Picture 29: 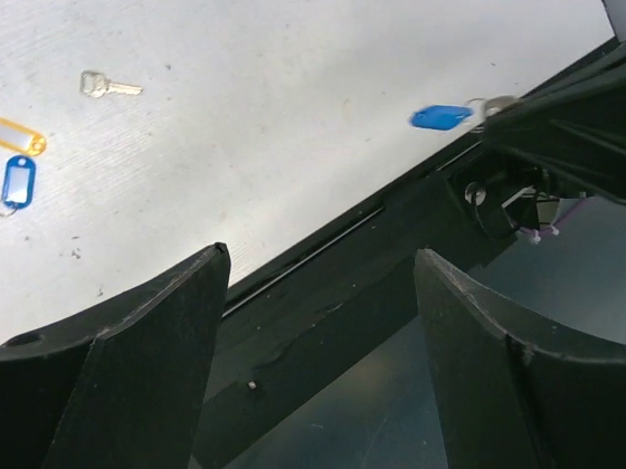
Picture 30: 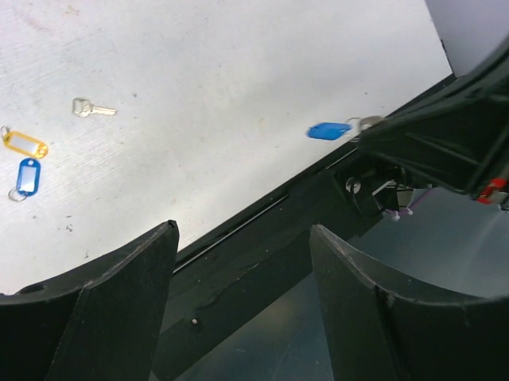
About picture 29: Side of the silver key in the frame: left.
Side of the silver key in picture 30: left.
